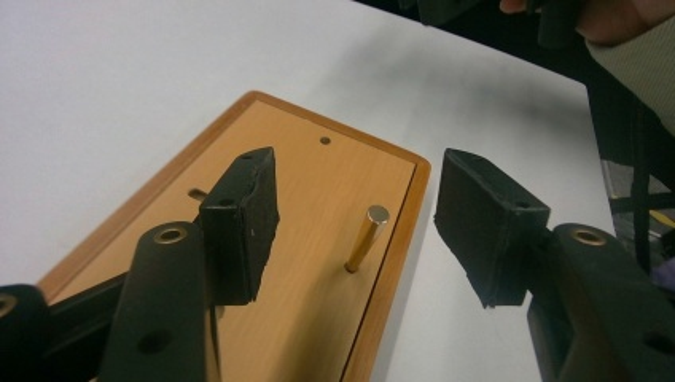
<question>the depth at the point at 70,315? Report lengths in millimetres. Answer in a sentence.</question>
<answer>Relative to the camera, the point at 70,315 sits at a depth of 63 mm.</answer>
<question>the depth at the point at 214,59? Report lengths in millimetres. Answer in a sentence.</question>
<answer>Relative to the camera, the point at 214,59 sits at a depth of 271 mm.</answer>
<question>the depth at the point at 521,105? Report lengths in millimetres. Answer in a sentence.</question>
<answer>Relative to the camera, the point at 521,105 sits at a depth of 311 mm.</answer>
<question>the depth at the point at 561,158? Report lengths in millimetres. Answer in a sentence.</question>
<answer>Relative to the camera, the point at 561,158 sits at a depth of 271 mm.</answer>
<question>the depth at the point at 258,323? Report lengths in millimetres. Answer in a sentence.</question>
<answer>Relative to the camera, the point at 258,323 sits at a depth of 131 mm.</answer>
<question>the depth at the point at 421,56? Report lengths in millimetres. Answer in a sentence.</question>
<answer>Relative to the camera, the point at 421,56 sits at a depth of 340 mm.</answer>
